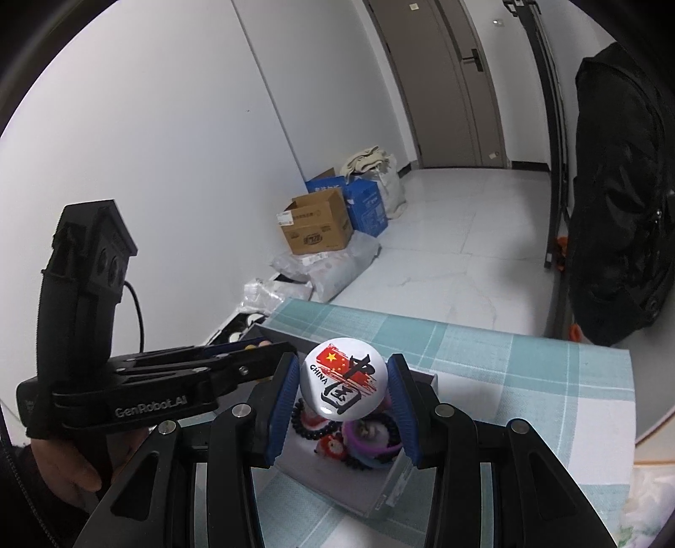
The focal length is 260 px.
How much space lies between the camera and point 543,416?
0.467 ft

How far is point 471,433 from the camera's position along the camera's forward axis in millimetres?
63

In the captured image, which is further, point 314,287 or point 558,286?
point 314,287

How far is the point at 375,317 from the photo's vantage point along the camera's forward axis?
29.8 centimetres

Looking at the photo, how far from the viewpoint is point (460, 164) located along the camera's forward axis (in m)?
1.965

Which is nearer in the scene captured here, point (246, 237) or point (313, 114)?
point (246, 237)

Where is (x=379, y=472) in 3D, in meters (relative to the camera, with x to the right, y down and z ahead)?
(0.026, 0.134, 0.159)

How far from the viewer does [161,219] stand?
738 mm

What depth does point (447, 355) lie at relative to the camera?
228 millimetres

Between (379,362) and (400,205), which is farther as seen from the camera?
(400,205)

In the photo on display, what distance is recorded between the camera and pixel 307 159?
124.4cm

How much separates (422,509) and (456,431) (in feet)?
0.416

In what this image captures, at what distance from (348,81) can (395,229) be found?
1150mm

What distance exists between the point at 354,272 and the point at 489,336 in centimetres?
88.4

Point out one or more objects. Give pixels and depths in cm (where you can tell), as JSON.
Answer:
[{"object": "round white badge", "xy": [344, 386], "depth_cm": 11.4}, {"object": "purple ring", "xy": [371, 439]}, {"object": "dark bead bracelet", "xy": [310, 426]}]

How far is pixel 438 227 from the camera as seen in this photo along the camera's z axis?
1.260 meters

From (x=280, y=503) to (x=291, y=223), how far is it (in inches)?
40.87

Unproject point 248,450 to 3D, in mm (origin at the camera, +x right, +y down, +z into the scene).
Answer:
(-28, 46, 63)
